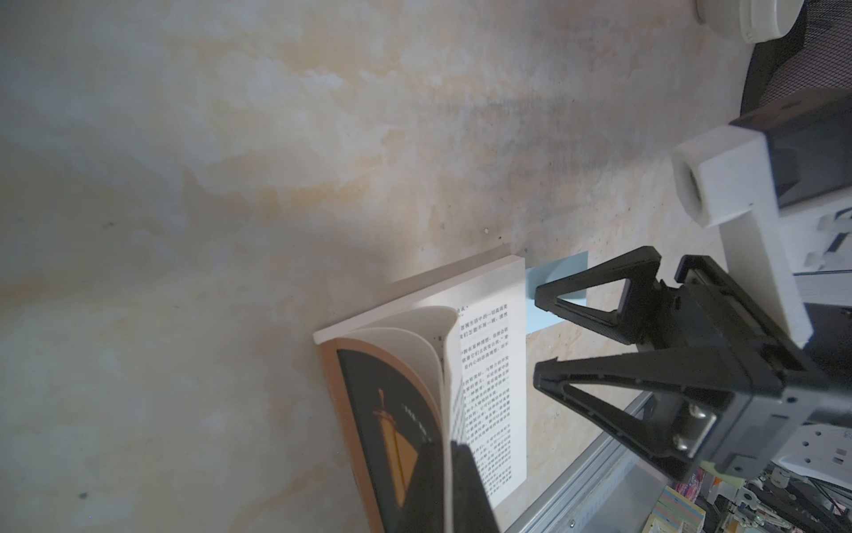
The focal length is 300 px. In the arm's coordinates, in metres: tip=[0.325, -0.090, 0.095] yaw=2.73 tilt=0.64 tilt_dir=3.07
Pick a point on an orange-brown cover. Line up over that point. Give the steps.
Orange-brown cover: pixel (368, 406)
Spot straight below the gripper: (359, 359)
Gap right in the image: about 0.002 m
Gap up in the image: about -0.021 m
Image right, in the arm's axes = (cos(yaw), sin(yaw)) = (cos(2.73), sin(2.73)) = (-0.916, 0.400)
Image up, in the arm's axes = (-sin(yaw), cos(yaw)) = (-0.400, -0.916)
Move = gap right * image right + gap up * image up = 0.002 * (-0.916, 0.400) + (-0.021) * (-0.400, -0.916) = (0.007, 0.020) m
New position = tip + move = (0.325, -0.090) + (0.007, 0.020) = (0.332, -0.070) m
Distance to move = sqrt(0.007^2 + 0.020^2) = 0.021 m
Lined up already (within 0.02 m)? 0.021 >= 0.02, so no
